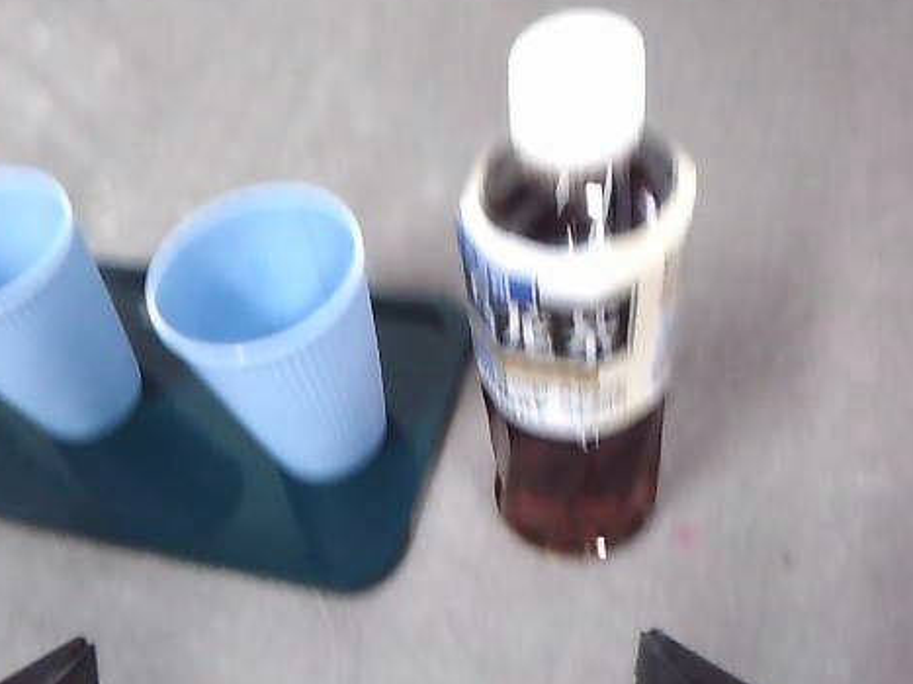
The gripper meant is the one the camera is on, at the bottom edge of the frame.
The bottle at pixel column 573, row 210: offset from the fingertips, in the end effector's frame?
5.0 cm to the right, then 5.0 cm up, then 11.7 cm forward
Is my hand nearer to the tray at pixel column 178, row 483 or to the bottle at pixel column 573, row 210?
bottle
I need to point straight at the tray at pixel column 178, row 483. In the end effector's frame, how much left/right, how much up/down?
8.7 cm to the left, then 8.9 cm down
